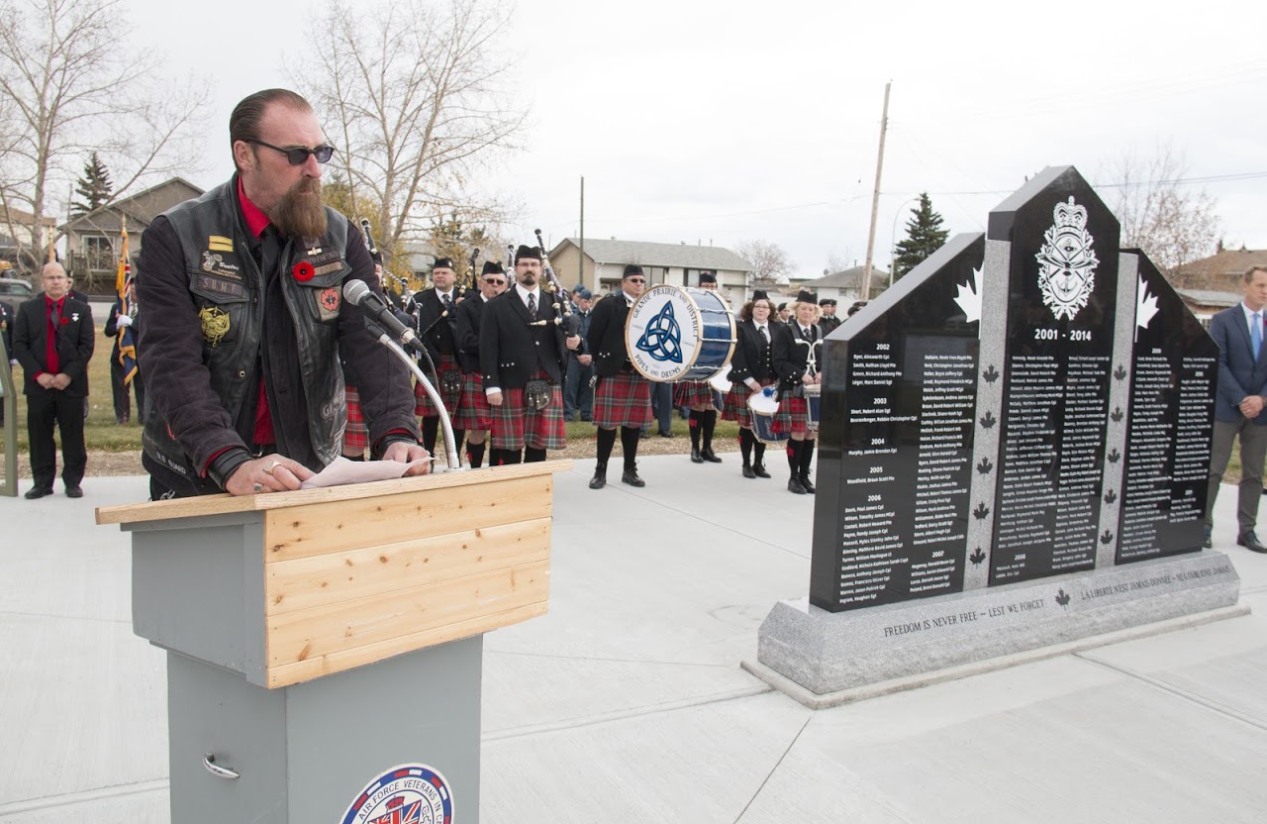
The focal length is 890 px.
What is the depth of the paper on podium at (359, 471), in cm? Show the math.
Edges: (316, 474), (429, 461)
True size across the view ≈ 20.4 cm
Apparent size = sqrt((429 - 316)^2 + (474 - 461)^2) = 114 px
Depth = focal length * true size / apparent size = 890 * 20.4 / 114 = 159.3 cm
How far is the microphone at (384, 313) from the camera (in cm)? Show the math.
Edges: (346, 282), (426, 354)
True size across the view ≈ 23.6 cm
Apparent size = sqrt((426 - 346)^2 + (354 - 282)^2) = 108 px
Depth = focal length * true size / apparent size = 890 * 23.6 / 108 = 194.5 cm
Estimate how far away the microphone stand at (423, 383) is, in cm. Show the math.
Edges: (383, 330), (458, 469)
True size across the view ≈ 33.1 cm
Apparent size = sqrt((458 - 383)^2 + (469 - 330)^2) = 158 px
Depth = focal length * true size / apparent size = 890 * 33.1 / 158 = 186.4 cm
